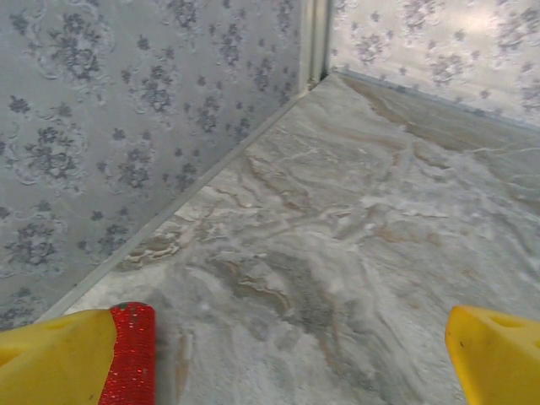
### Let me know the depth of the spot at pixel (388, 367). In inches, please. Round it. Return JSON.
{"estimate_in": 10}

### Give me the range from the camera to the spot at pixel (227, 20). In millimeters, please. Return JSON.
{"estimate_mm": 370}

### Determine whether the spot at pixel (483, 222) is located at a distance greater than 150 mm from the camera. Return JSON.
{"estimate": true}

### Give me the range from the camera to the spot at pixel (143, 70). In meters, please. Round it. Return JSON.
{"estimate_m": 0.31}

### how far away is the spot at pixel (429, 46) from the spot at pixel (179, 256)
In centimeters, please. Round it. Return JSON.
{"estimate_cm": 43}

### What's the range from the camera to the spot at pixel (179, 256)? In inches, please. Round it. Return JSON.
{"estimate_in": 12}

